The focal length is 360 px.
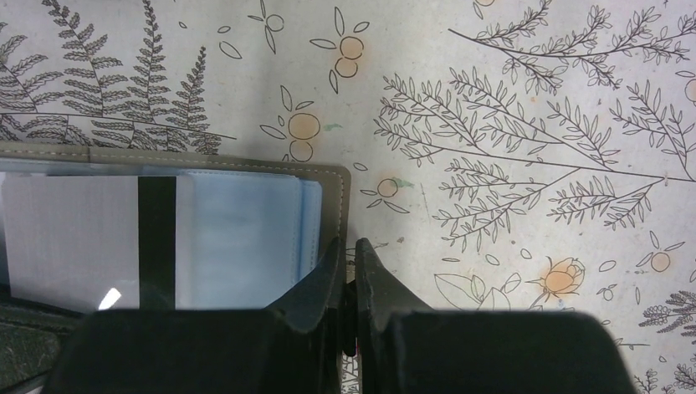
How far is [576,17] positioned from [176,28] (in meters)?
0.162

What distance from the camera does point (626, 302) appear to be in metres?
0.164

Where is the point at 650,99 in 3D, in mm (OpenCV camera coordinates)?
(131, -42, 154)

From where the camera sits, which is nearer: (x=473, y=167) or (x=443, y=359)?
(x=443, y=359)

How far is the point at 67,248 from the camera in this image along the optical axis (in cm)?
13.4

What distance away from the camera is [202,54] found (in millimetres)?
143

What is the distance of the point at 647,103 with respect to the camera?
6.06 inches

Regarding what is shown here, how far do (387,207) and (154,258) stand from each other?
95 millimetres

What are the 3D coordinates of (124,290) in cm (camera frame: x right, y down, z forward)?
(-8.7, 3.6, 14.0)

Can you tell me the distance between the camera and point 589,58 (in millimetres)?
151

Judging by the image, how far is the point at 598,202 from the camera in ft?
0.519

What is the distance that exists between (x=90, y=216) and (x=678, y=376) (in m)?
0.269

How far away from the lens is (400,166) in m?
0.152

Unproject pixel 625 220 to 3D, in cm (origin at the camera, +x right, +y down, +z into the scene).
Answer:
(12.5, 1.1, 16.0)

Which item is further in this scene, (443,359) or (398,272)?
(398,272)

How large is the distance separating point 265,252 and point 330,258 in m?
0.042

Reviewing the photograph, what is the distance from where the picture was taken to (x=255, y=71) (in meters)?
0.145

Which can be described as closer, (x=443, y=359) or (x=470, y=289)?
(x=443, y=359)

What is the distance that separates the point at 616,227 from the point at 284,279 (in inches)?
5.88

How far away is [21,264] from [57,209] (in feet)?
0.082

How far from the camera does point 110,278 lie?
5.42 inches
